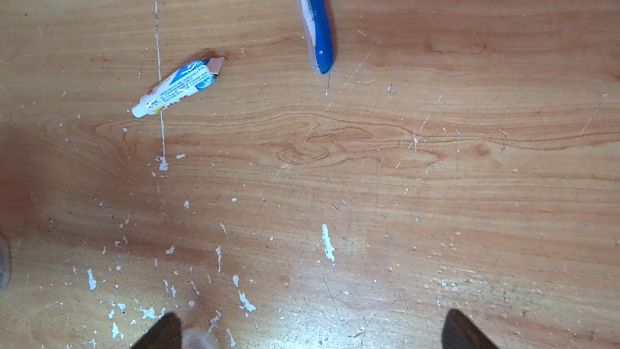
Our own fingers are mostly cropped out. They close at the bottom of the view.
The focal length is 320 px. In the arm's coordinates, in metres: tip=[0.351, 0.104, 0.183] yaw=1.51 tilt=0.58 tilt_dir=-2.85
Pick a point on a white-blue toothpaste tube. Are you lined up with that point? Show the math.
White-blue toothpaste tube: at (178, 87)
Where the gripper would land: (360, 232)
Error right in the image ≈ -0.157 m
Error up in the image ≈ 0.115 m
Image right, in the arm's axes = (cos(yaw), sin(yaw)) = (cos(1.51), sin(1.51)) = (0.061, 0.998)
Image up, in the arm's axes = (-sin(yaw), cos(yaw)) = (-0.998, 0.061)
Move = error right × image right + error up × image up = -0.157 × (0.061, 0.998) + 0.115 × (-0.998, 0.061) = (-0.124, -0.150) m
New position = tip + move = (0.351, 0.104) + (-0.124, -0.150) = (0.227, -0.046) m
Distance to move = √((-0.124)² + (-0.150)²) = 0.195 m
Lined up (within 0.02 m)? 0.195 ≥ 0.02, so no
